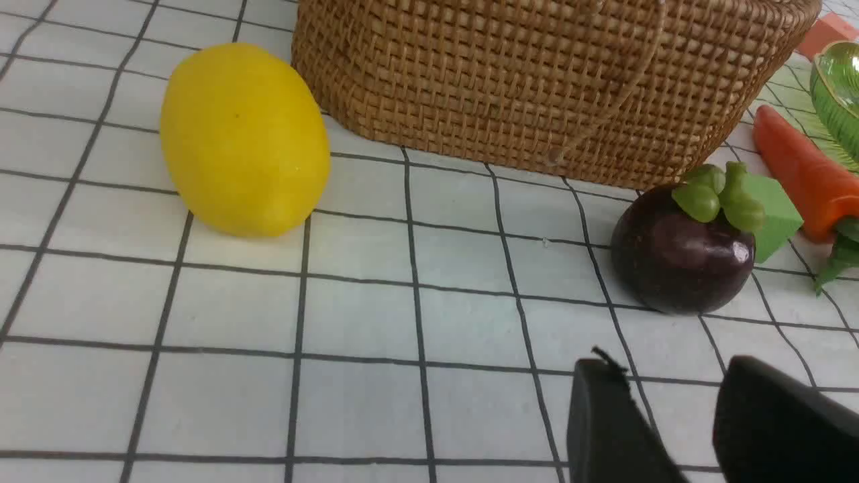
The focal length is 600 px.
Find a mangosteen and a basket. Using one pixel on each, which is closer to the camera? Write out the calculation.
Mangosteen: pixel (681, 237), depth ≈ 26.6 cm
Basket: pixel (598, 91), depth ≈ 30.0 cm
Depths: 26.6 < 30.0
Closer to the camera: mangosteen
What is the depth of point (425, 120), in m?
0.32
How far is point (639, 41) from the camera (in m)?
0.28
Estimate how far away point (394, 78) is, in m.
0.30
